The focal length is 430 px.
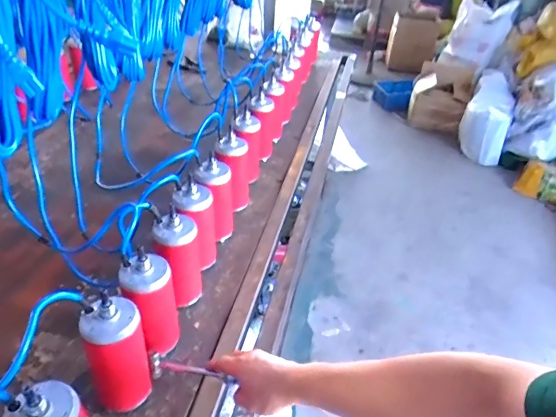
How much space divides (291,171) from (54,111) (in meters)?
0.657

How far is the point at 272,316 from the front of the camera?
0.807m

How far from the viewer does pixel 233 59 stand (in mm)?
1809

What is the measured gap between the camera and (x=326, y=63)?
208.6 centimetres

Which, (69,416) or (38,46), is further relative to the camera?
(38,46)

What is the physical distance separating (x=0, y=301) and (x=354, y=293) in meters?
1.432

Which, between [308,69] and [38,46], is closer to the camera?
[38,46]

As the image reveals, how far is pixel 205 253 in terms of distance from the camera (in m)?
0.871

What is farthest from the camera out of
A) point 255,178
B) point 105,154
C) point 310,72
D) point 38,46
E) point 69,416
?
point 310,72

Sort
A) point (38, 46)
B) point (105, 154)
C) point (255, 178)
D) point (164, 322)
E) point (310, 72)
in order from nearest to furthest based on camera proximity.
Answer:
1. point (38, 46)
2. point (164, 322)
3. point (105, 154)
4. point (255, 178)
5. point (310, 72)

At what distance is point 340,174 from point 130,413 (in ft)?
7.145

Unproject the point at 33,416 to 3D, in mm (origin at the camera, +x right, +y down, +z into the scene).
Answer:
(-260, 221, 453)

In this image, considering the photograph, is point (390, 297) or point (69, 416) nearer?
point (69, 416)

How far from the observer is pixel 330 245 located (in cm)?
212.9

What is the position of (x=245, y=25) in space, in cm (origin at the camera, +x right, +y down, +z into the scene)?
(-13.5, -75.8, 175.9)

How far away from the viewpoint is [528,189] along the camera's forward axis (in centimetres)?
255.5

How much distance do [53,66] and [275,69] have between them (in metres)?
0.793

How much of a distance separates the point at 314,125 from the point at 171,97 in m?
0.497

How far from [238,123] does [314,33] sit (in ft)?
2.932

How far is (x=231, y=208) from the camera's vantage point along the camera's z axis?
990 mm

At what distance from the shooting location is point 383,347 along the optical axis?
1.747 meters

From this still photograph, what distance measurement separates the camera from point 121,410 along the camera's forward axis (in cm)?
63.7

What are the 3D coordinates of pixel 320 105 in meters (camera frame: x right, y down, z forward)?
(0.150, -0.365, 1.504)
